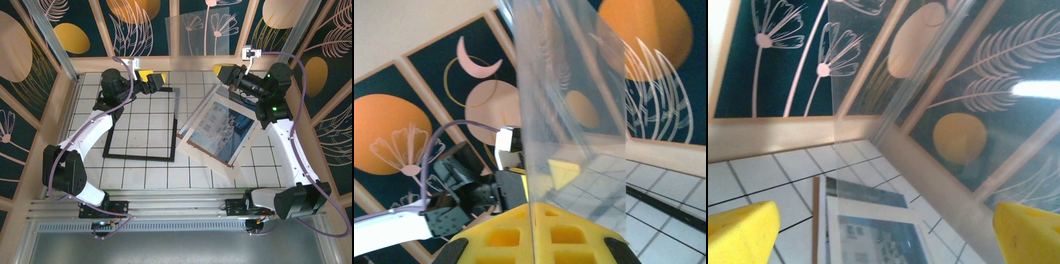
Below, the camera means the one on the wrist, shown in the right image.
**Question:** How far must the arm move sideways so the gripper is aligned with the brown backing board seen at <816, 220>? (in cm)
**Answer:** left: 14.7 centimetres

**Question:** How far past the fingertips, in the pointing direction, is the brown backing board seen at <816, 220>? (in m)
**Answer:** approx. 0.265 metres

